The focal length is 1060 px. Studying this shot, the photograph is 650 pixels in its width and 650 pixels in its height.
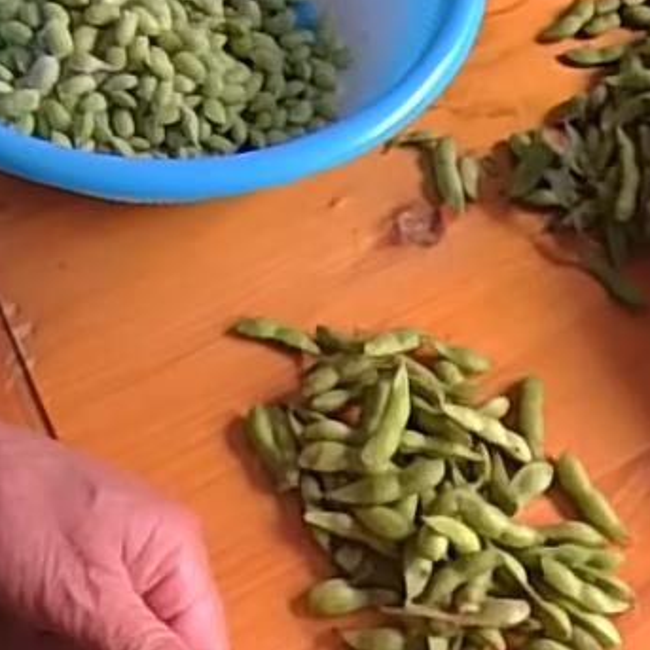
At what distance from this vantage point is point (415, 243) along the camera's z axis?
1.650ft

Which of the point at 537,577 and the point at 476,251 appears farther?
the point at 476,251

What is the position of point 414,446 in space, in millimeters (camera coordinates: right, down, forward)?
(37, 49, 441)

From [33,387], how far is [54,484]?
0.11 m

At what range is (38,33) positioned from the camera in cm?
46.9

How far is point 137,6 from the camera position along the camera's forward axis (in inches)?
18.62

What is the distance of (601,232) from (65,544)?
11.55 inches

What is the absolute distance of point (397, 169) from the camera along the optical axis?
20.47 inches

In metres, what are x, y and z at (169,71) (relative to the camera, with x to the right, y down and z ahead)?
(-0.069, -0.113, 0.467)

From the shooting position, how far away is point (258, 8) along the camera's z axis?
52.3cm

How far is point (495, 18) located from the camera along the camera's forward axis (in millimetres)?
570

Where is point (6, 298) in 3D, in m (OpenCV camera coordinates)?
(-0.138, -0.012, 0.468)

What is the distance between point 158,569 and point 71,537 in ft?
0.10

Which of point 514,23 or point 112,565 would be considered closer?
point 112,565

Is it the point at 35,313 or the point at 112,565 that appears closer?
the point at 112,565

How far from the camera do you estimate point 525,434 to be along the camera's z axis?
459 mm

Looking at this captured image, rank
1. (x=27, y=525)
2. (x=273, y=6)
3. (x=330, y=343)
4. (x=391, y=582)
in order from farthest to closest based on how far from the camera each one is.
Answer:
(x=273, y=6), (x=330, y=343), (x=391, y=582), (x=27, y=525)

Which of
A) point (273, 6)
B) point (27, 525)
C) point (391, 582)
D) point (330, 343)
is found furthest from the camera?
point (273, 6)

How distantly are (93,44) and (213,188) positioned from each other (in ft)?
0.40

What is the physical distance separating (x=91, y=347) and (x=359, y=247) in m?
0.13

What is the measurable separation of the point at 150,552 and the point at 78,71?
0.22 m

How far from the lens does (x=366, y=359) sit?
454 millimetres

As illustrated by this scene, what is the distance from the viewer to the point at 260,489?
0.44 metres
